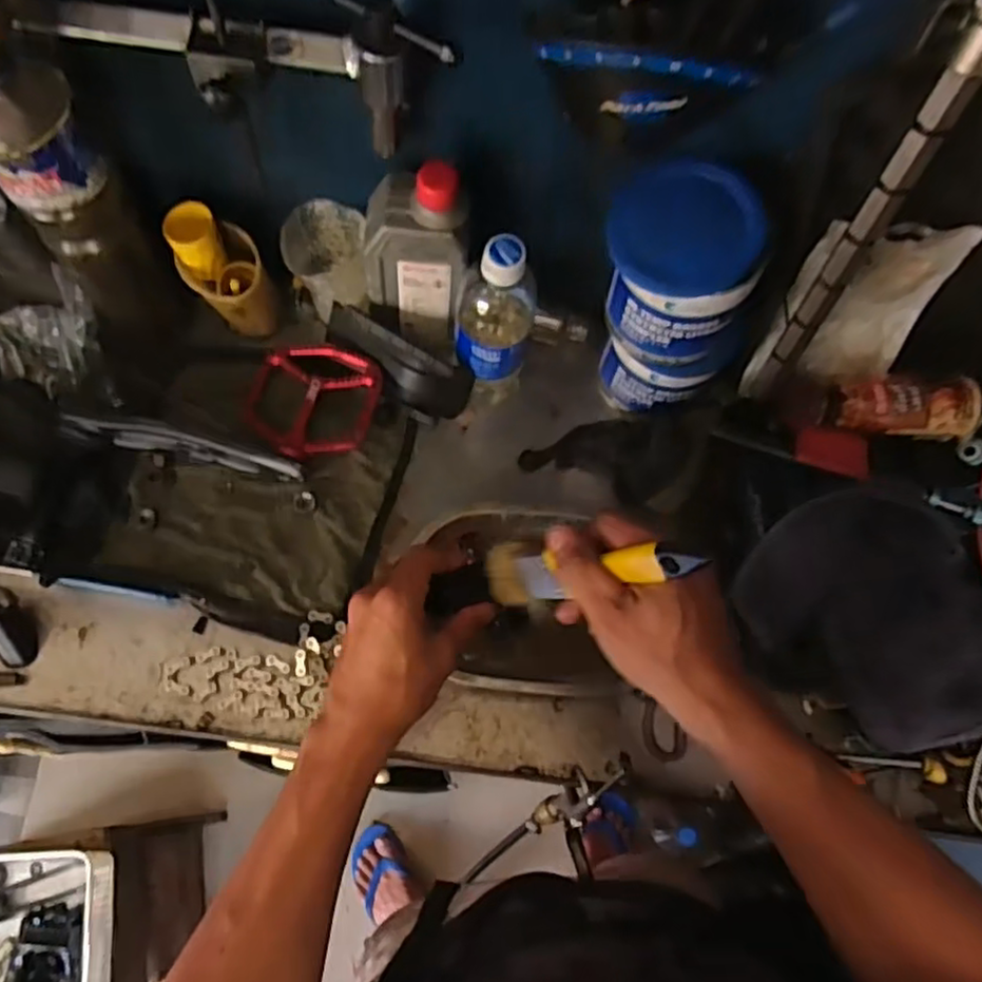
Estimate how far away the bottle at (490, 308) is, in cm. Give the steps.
Edge pixels: (518, 237), (472, 401)
True size ≈ 13.9 cm
Size in the image = sqrt((518 - 472)^2 + (401 - 237)^2) = 170 px
Focal length ≈ 730 px
Distance from the camera = focal length * true size / size in the image = 730 * 13.9 / 170 = 59.7 cm
